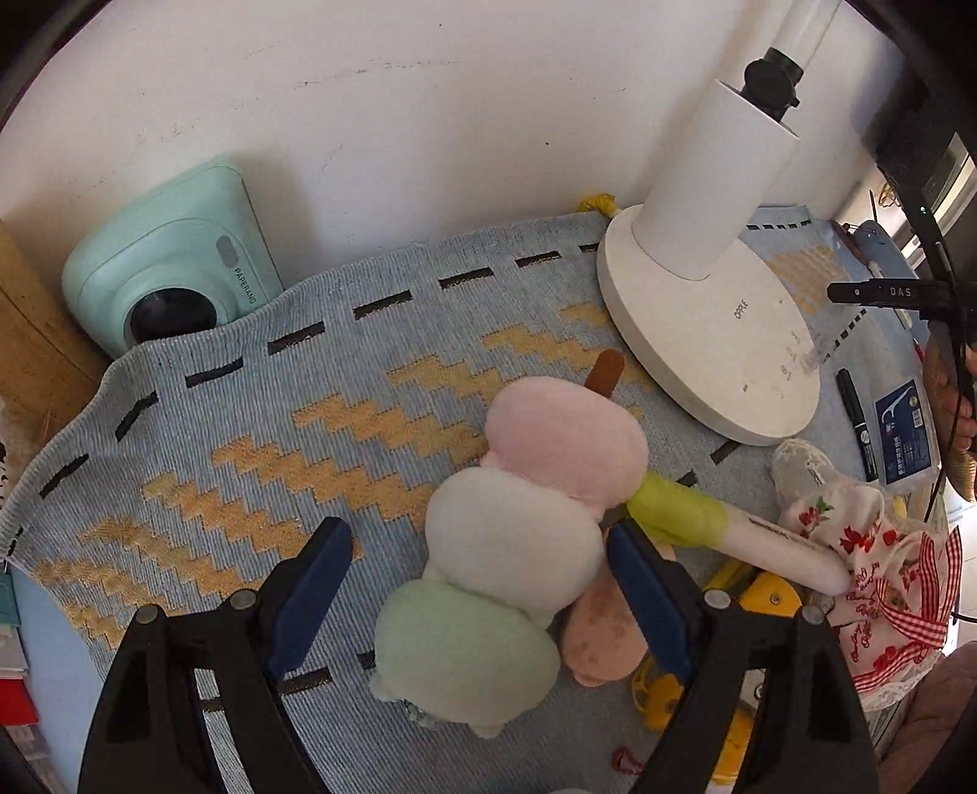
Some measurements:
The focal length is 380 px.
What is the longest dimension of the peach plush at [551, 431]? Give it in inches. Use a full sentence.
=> At full length, the peach plush at [551, 431] measures close to 2.1 in.
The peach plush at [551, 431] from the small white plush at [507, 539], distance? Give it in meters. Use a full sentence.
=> Measured in 3D, the distance from the peach plush at [551, 431] to the small white plush at [507, 539] is 0.034 m.
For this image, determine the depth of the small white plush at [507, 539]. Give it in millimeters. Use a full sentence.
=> In this image, the depth of the small white plush at [507, 539] is roughly 98 mm.
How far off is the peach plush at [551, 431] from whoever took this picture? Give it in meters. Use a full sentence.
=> The peach plush at [551, 431] appears at a camera distance of 0.111 m.
